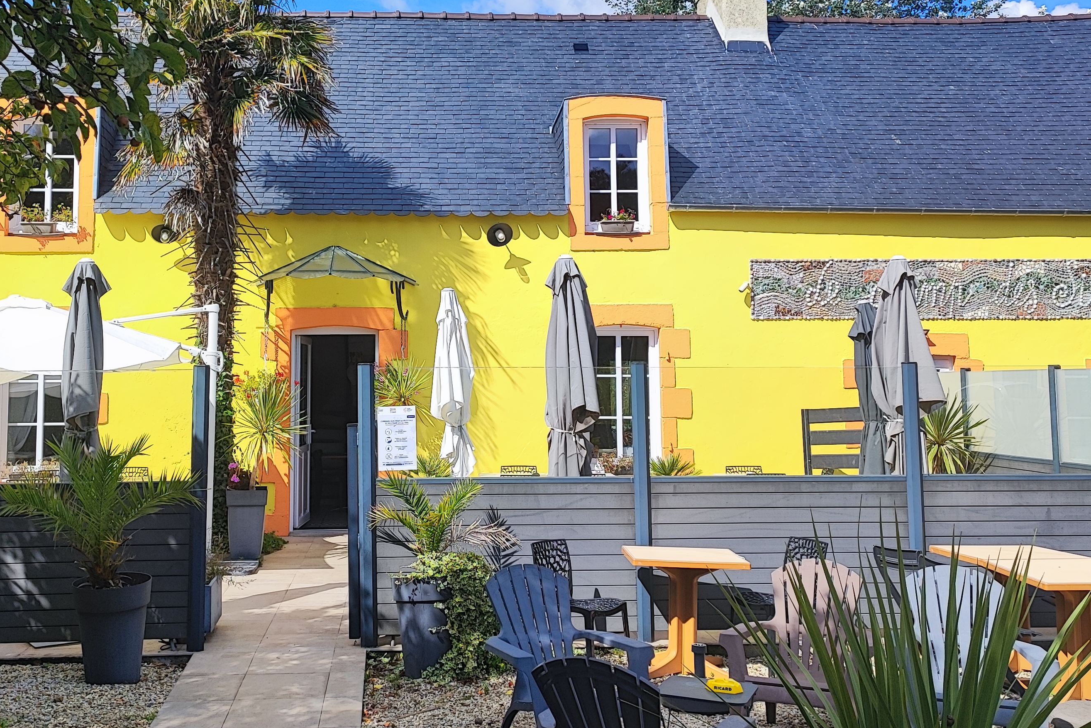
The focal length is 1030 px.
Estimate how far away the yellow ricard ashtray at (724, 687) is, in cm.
450.4
